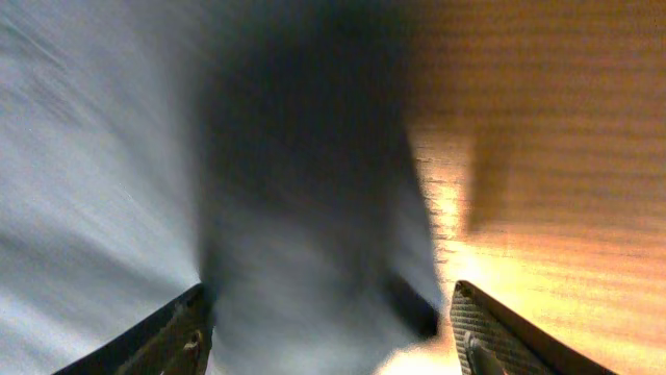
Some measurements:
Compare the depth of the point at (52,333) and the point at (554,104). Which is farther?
The point at (52,333) is more distant.
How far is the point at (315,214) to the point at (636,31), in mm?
94 mm or so.
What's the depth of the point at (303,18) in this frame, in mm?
The point at (303,18) sits about 89 mm away.
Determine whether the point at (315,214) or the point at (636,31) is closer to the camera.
It's the point at (636,31).
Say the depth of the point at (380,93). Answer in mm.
The camera is 93 mm from the point at (380,93).
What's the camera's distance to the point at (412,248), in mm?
I'd estimate 111 mm.
